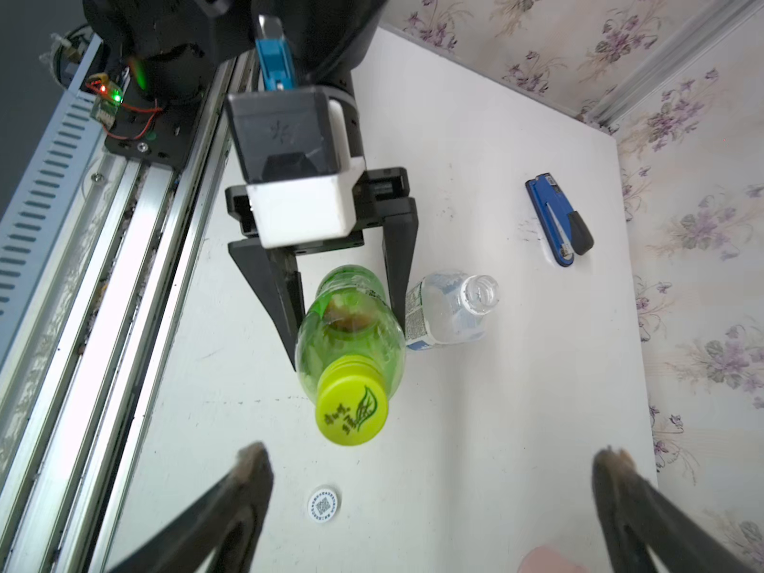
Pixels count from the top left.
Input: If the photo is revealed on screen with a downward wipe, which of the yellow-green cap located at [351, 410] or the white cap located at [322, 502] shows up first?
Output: the yellow-green cap
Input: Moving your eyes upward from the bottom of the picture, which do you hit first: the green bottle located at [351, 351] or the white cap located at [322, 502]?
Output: the white cap
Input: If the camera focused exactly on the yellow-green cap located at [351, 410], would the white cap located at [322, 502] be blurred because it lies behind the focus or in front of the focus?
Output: behind the focus
